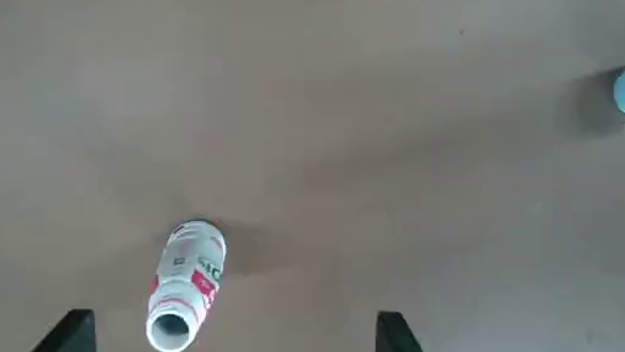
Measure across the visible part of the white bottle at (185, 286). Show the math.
Real size: about 5.3 cm
Opposite edges: (155, 279), (214, 294)
Apparent size = sqrt((214 - 155)^2 + (294 - 279)^2) = 61 px
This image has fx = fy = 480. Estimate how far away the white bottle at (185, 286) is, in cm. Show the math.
Distance from the camera = focal length * real size / apparent size = 480 * 5.3 / 61 = 41.7 cm
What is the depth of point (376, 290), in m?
0.57
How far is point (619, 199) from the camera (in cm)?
56.8
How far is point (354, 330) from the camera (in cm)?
58.1
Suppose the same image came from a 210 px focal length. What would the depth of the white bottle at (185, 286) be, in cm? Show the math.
Distance from the camera = focal length * real size / apparent size = 210 * 5.3 / 61 = 18.2 cm
